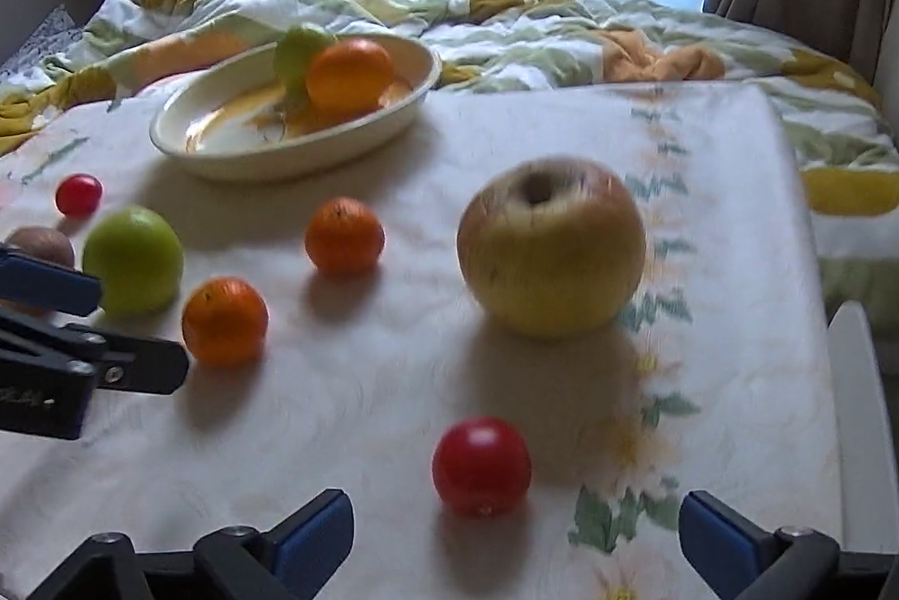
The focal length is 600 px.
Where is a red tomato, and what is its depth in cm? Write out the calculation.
Location: (479, 459)
Endpoints: (431, 466), (531, 466)
Size in pixels = 531 - 431 = 100 px
True size: about 3.0 cm
Depth = focal length * true size / size in pixels = 600 * 3.0 / 100 = 18.0 cm
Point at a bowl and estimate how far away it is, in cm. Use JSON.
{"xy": [227, 124], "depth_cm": 35.7}
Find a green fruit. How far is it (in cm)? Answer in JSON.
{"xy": [134, 254], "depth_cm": 22.1}
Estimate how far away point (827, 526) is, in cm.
16.8
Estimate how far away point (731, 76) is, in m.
0.81
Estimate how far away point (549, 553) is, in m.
0.18
